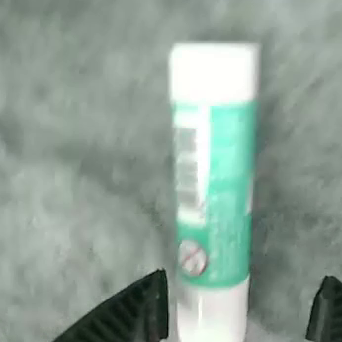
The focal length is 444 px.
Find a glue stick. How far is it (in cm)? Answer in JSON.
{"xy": [212, 197], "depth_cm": 10.8}
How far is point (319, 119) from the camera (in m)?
0.118
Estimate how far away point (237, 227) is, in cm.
11.4
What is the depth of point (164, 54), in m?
0.113
